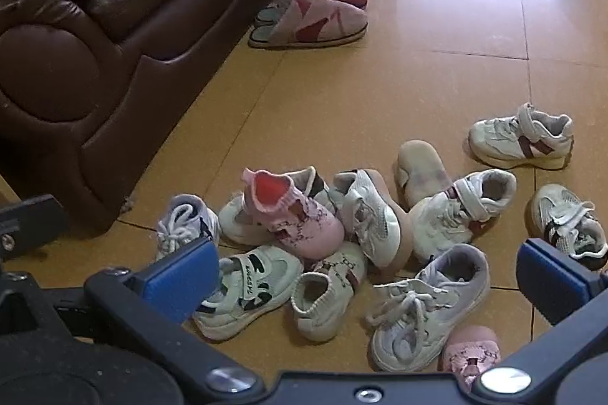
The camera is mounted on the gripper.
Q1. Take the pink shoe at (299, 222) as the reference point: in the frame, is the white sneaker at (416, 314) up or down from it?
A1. Down

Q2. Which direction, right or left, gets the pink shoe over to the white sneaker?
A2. Right

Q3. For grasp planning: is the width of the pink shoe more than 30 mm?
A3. Yes

